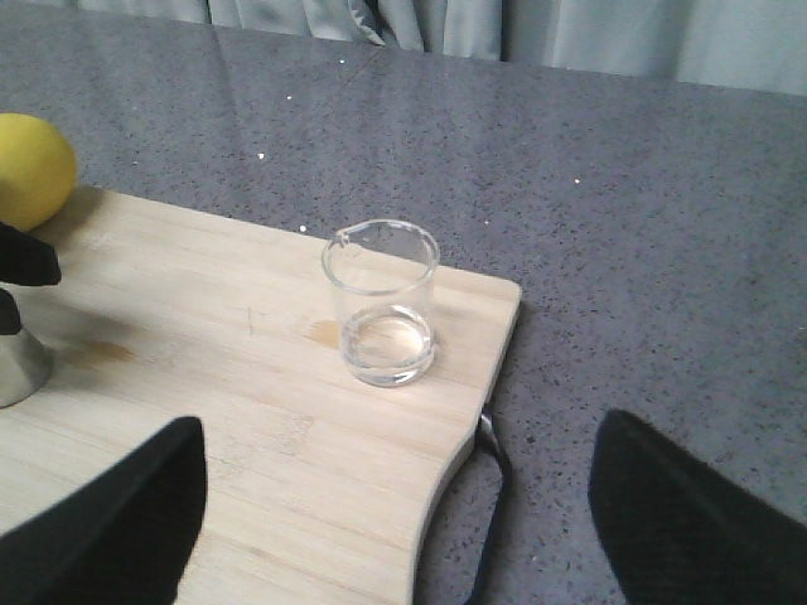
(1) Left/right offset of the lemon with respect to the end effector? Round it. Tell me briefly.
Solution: Just about 0.20 metres left.
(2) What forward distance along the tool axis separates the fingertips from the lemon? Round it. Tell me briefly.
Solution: 0.25 metres along the approach axis.
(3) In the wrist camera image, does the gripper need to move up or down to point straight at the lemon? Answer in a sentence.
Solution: It has to go up to point at the lemon.
